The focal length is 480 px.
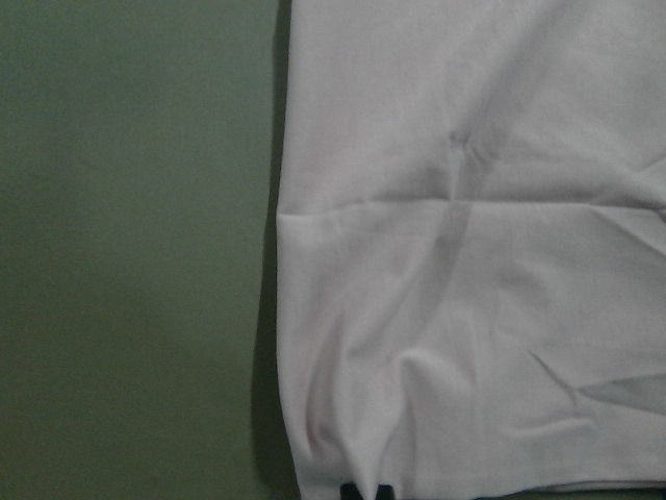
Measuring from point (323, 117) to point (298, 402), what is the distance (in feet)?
0.357

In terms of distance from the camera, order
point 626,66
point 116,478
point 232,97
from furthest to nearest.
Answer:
1. point 626,66
2. point 232,97
3. point 116,478

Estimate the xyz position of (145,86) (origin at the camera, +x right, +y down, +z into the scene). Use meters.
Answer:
(-0.071, -0.063, 0.183)

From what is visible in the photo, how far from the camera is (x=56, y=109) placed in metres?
0.176

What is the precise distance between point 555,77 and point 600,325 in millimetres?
110

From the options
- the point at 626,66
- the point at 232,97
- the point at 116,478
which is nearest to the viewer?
the point at 116,478

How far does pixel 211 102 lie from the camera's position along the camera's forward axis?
186 millimetres

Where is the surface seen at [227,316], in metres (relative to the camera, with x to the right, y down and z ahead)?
(-0.039, 0.023, 0.180)

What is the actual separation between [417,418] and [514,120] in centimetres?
13.0

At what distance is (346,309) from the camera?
0.596ft

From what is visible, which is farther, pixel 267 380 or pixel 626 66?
pixel 626 66

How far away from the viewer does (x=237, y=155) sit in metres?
0.186

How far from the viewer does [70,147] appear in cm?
17.6

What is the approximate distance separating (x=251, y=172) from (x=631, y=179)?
0.167 meters

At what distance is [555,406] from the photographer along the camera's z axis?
0.649ft

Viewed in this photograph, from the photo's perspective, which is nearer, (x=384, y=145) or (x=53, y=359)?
(x=53, y=359)

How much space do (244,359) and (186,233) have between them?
51 mm

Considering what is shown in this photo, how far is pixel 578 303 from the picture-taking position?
0.672 feet

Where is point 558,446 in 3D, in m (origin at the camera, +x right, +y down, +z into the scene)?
(0.091, 0.079, 0.196)

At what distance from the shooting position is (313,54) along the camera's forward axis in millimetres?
195

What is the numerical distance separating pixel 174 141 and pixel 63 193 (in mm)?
43

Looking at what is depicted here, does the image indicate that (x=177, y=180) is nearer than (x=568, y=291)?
Yes

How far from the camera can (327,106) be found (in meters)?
0.193
